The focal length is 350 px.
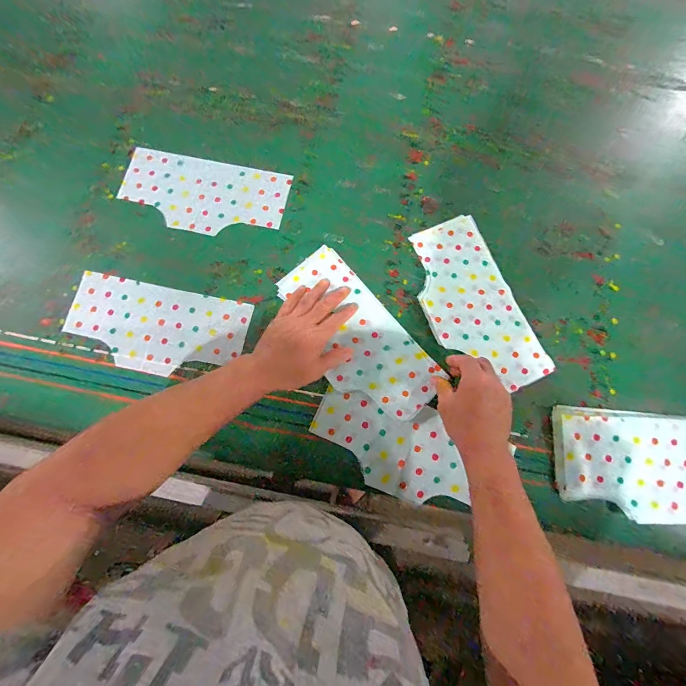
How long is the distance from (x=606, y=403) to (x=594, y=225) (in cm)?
31.3

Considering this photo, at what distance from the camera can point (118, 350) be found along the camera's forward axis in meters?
0.575

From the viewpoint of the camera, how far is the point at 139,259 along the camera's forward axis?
597 mm

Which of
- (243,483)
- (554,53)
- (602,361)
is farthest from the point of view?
(554,53)

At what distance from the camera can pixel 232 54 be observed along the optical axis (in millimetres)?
733

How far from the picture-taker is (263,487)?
1.605 feet

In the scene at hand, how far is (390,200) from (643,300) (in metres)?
0.453

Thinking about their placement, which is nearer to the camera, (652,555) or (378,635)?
(378,635)

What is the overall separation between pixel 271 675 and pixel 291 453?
28.7 centimetres

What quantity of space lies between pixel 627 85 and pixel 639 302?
1.399 feet

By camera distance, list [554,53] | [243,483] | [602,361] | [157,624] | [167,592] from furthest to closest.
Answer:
[554,53]
[602,361]
[243,483]
[167,592]
[157,624]

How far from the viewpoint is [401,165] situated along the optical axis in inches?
24.70

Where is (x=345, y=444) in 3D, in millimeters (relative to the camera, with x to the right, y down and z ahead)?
(5, 149, 528)

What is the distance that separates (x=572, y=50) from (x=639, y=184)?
0.980ft

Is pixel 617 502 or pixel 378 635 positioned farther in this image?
pixel 617 502

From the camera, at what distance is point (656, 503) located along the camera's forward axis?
48.7 cm

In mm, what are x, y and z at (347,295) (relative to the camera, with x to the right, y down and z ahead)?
(7, -76, 562)

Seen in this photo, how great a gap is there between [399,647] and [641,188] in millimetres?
761

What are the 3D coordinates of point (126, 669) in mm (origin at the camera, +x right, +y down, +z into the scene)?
(-129, 195, 225)

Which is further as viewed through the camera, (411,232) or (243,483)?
(411,232)

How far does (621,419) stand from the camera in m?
0.516

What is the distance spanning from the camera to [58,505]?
0.326 meters

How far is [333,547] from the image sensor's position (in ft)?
1.251
